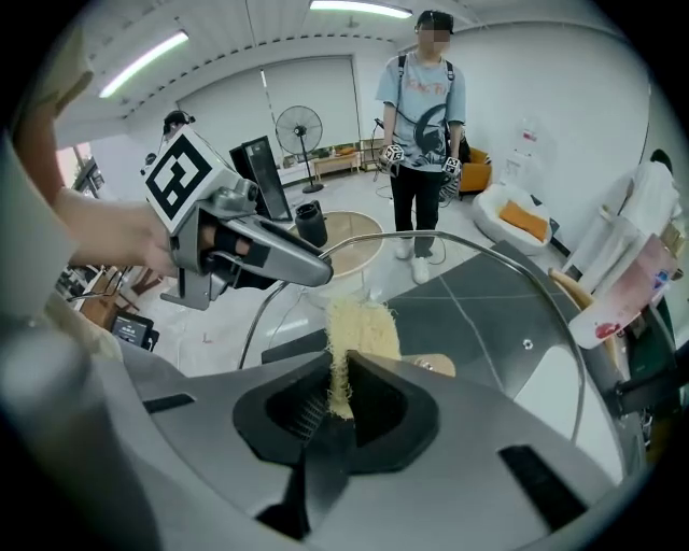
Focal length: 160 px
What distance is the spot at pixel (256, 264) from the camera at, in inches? 4.9 in
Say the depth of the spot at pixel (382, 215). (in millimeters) 1925 mm
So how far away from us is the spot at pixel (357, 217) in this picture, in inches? 41.6 in
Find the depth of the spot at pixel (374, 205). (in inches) 84.5 in
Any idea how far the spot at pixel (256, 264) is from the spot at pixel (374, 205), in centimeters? 228.8 cm
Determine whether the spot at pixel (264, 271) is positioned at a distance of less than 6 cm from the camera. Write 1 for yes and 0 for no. 0
